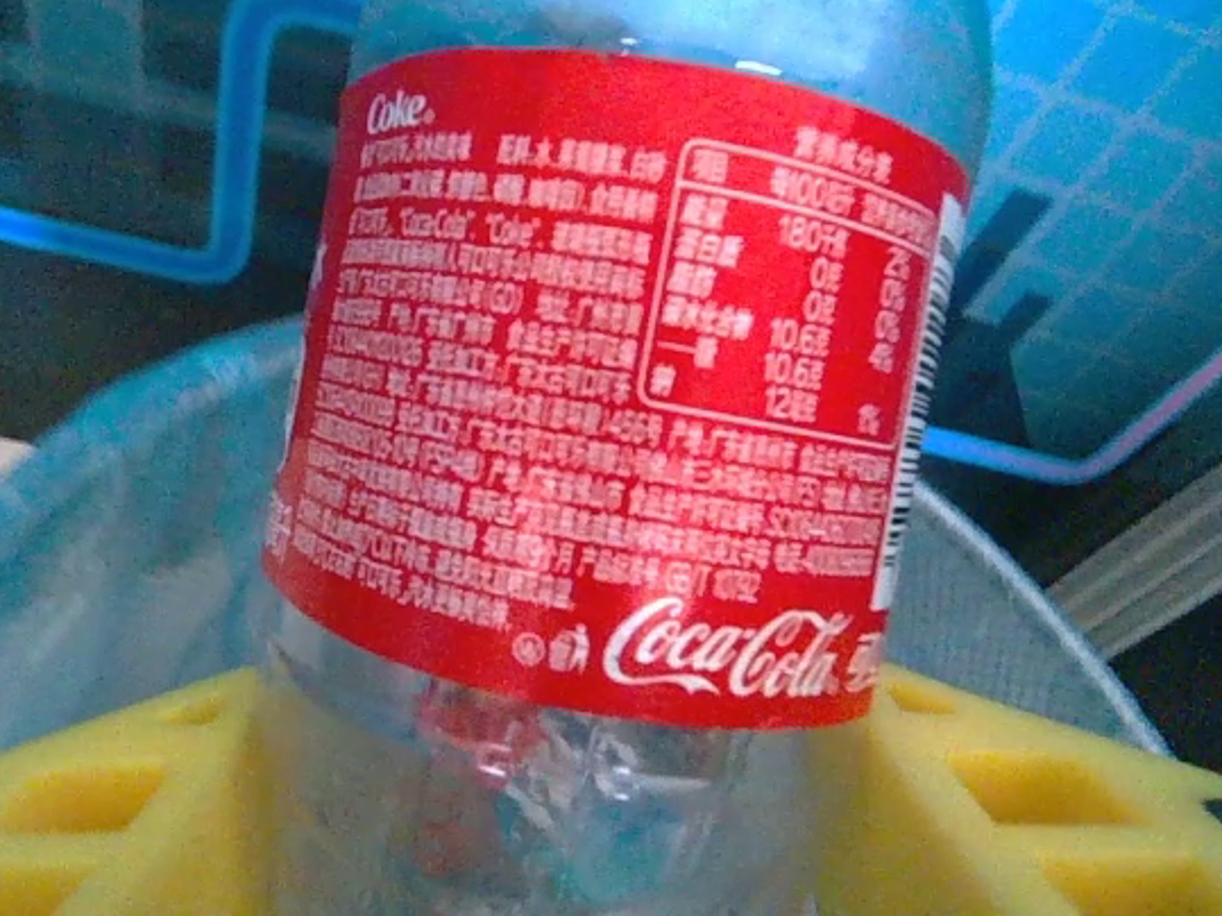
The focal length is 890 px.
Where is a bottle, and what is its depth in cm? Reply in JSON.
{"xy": [669, 94], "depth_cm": 6.2}
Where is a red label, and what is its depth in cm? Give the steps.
Pixel: (624, 327)
Edge pixels: (557, 707), (670, 61)
Span in the image = √((670 - 557)² + (707 - 61)²) = 656 px
True span ≈ 4.6 cm
Depth = focal length × true span / span in the image = 890 × 4.6 / 656 = 6.2 cm
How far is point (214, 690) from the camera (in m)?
0.083
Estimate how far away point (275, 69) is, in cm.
33.5
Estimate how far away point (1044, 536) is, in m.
0.536
